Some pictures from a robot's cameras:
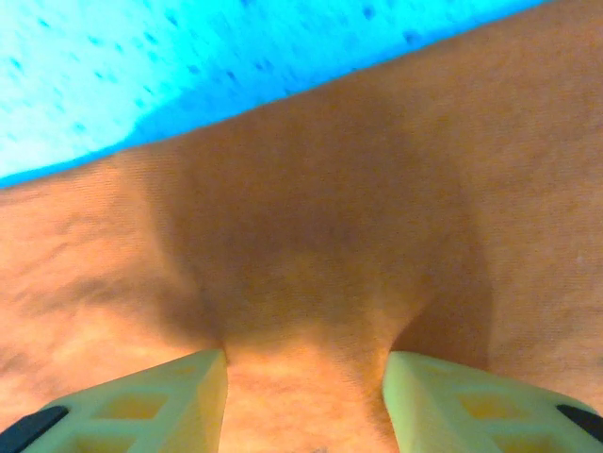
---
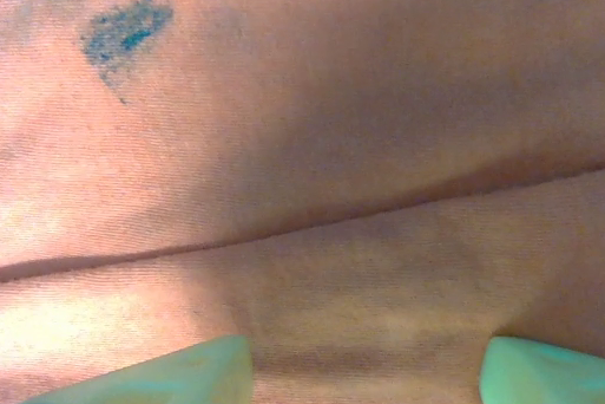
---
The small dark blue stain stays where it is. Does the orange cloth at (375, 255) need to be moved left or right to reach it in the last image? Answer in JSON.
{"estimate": "left"}
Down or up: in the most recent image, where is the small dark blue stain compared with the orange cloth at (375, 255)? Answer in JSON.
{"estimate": "up"}
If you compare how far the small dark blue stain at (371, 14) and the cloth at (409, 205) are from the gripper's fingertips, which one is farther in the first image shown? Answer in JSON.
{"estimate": "small dark blue stain"}
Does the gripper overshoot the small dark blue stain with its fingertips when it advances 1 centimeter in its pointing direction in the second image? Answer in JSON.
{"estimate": false}
